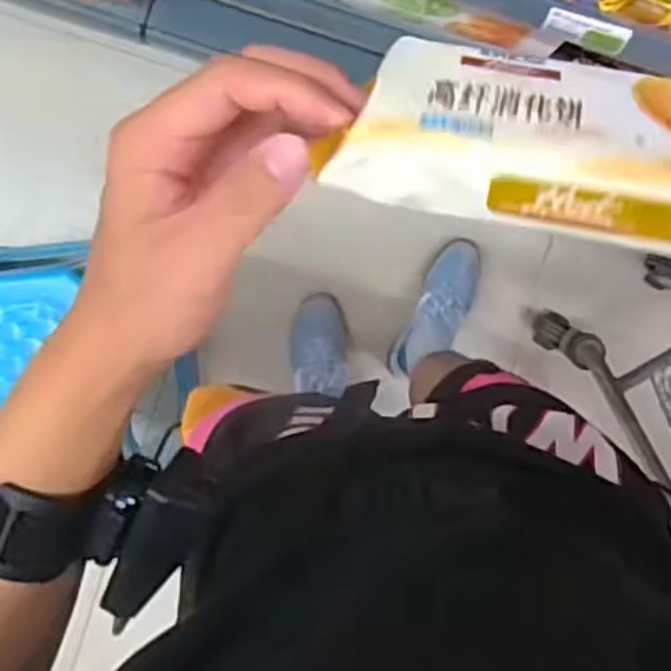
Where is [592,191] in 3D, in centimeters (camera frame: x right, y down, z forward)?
(8.0, -4.5, 23.3)

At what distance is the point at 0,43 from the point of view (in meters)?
1.315

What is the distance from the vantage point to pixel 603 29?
69.2 centimetres

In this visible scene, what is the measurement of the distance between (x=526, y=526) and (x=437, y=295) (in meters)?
0.762

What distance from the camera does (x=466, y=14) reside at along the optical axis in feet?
2.647

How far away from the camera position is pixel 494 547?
492 mm

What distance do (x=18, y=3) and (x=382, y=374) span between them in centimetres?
82.9

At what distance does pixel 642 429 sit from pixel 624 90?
1.001 m

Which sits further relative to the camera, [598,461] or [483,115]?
[598,461]

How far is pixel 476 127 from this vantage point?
23.8 cm

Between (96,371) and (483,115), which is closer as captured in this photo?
(483,115)

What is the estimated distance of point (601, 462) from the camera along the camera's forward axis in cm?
60.7

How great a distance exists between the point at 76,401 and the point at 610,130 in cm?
21.1

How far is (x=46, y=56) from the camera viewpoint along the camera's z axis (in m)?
1.360

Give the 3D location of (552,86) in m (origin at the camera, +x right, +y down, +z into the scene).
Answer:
(0.075, -0.086, 0.254)

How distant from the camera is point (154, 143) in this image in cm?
25.0

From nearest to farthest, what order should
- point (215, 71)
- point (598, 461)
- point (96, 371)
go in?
point (215, 71) < point (96, 371) < point (598, 461)

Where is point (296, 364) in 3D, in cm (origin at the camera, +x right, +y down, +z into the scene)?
(-6.2, 4.2, 131.2)

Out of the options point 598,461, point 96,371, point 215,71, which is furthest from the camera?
point 598,461

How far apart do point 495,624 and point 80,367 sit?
0.299 metres

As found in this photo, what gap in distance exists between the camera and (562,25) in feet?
2.284

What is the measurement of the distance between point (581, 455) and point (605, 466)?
0.76 inches
